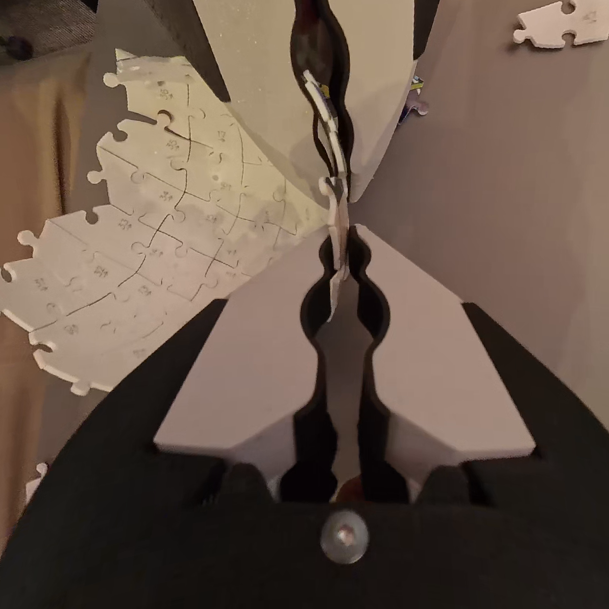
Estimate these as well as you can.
**I wonder if point [296, 427] is further away from the camera than point [548, 361]. True or false?**
False.

**Please tell me the depth of point [52, 438] as seen from the camera. Tell me briefly.**
Around 24.9 centimeters.

**how far away is point [374, 371] from the camera in this shot
Tell me briefly.**
7.7 centimeters or so.

**Taking depth into account, what's the distance between point [14, 358] and point [548, 361]? Tell me briefly.**
About 31.9 centimeters apart.

**Need to know the nearer one: point [14, 358] or point [324, 272]. Tell me briefly.**
Closer: point [324, 272]

**Estimate depth: point [78, 32]. Answer in a sentence.**
I'd say 124.0 centimeters.

**What's the distance between point [374, 371] and point [78, 32]? Tell me briefly.**
Looks like 162.2 centimeters.

**I need the actual distance from point [324, 272] to point [296, 427], not the on-screen one. Tell me briefly.**
Just about 4.4 centimeters.

